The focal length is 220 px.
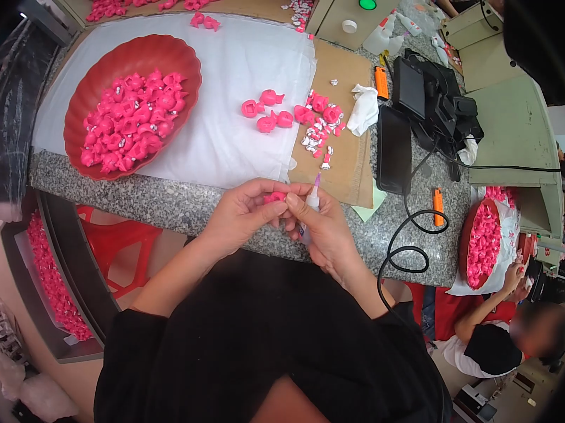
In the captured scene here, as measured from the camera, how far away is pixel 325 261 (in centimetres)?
27.0

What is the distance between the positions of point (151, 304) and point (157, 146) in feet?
0.728

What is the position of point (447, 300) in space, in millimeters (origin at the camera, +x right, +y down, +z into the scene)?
(626, 311, 582)

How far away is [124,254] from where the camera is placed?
0.833 meters

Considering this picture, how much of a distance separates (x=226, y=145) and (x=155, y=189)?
0.128 metres

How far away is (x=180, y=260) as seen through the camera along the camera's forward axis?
0.832 ft

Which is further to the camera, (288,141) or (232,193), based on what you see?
(288,141)

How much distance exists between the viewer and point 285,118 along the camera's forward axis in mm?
284

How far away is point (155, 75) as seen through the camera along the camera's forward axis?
0.817ft

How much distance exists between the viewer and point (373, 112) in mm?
322

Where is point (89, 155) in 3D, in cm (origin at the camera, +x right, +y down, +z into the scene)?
(-28.5, -9.3, 22.0)

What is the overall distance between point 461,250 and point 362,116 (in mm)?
405

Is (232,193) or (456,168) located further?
(456,168)

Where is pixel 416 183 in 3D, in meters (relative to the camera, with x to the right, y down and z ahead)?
(0.266, -0.060, 0.370)

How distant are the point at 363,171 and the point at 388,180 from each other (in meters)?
0.054

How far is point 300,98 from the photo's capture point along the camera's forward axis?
0.303 meters

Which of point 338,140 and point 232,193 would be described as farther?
point 338,140

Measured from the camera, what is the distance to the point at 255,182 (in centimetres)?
25.9

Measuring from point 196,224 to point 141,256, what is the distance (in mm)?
749

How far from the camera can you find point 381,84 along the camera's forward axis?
33.8cm

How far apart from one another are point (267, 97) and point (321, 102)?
82 mm
